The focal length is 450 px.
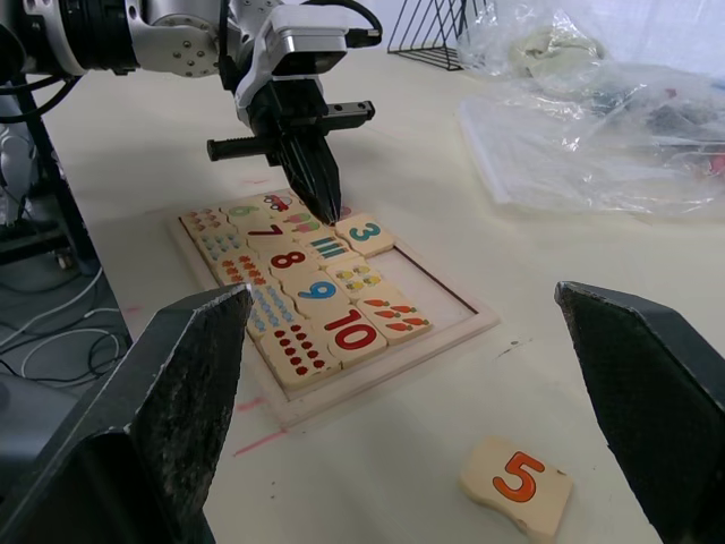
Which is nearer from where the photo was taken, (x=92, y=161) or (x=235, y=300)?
(x=235, y=300)

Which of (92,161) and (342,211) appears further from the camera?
(92,161)

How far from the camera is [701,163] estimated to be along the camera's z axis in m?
0.400

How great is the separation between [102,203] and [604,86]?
60.1 centimetres

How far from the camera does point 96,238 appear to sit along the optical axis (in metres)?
0.295

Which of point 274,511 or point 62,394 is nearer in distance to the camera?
point 274,511

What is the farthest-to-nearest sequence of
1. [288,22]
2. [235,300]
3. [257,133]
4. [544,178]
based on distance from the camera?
[544,178]
[257,133]
[288,22]
[235,300]

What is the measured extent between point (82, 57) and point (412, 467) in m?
0.350

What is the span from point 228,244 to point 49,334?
3.805 ft

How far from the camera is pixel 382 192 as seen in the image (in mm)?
360

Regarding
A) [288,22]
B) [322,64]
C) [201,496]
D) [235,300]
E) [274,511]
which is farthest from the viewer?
[322,64]

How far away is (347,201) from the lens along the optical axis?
34.4 cm

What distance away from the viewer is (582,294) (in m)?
0.089

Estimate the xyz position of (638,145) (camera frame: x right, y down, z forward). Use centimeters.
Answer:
(27.6, -12.5, 44.1)

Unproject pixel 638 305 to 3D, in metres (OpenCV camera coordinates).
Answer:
(0.048, 0.006, 0.078)

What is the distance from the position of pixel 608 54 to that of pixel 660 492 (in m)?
0.707

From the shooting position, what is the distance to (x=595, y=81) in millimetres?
584

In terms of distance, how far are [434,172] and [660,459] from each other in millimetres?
345

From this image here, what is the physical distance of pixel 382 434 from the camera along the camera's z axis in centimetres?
18.0

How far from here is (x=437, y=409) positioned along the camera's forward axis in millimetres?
191

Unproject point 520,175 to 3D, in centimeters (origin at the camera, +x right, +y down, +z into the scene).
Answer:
(13.2, -8.0, 37.2)

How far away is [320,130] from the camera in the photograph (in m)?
0.313

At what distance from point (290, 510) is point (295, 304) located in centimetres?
10.8
